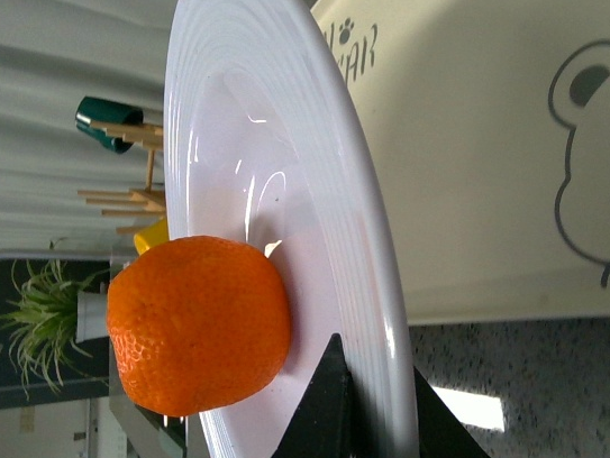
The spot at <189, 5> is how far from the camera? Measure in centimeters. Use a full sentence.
From the viewpoint of this photo, the spot at <189, 5> is 14.7 cm away.
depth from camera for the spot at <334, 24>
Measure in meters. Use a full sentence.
From the viewpoint of this photo, the spot at <334, 24> is 0.361 m away.
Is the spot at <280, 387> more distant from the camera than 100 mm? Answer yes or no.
Yes.
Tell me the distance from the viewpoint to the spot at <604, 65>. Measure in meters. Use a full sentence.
The camera is separated from the spot at <604, 65> by 0.174 m.
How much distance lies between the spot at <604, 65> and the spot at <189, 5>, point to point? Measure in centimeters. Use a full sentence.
From the spot at <604, 65> to the spot at <189, 5> it is 15.7 cm.
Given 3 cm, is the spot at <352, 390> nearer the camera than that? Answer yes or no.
No.
